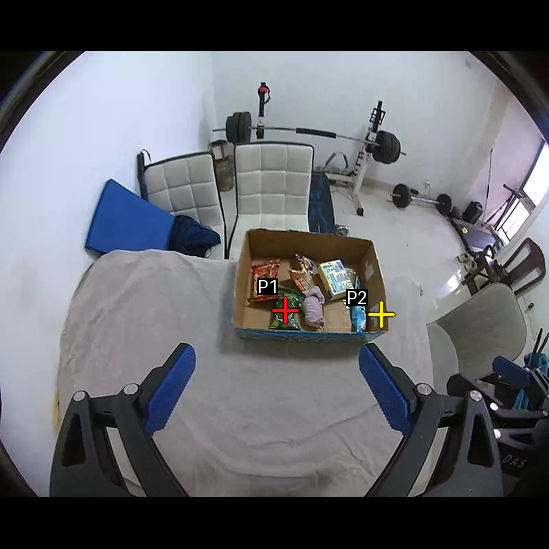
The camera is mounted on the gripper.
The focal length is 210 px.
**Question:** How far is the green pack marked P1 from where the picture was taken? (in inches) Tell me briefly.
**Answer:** Roughly 19.7 inches.

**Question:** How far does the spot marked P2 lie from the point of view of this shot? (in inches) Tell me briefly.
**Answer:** Close to 17.8 inches.

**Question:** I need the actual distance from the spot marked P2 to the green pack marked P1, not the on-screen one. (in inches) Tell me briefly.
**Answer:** Roughly 9.1 inches in a straight line.

